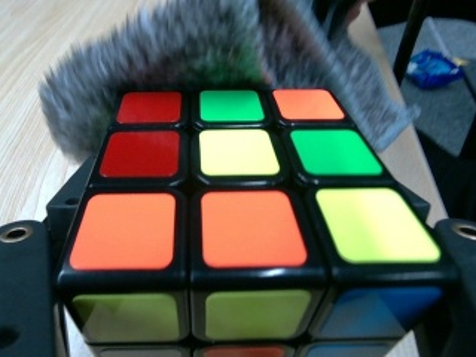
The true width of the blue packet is 16.1 cm.
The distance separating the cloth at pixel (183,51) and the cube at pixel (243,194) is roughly 5.4 cm.
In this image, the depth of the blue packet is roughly 119.2 cm.
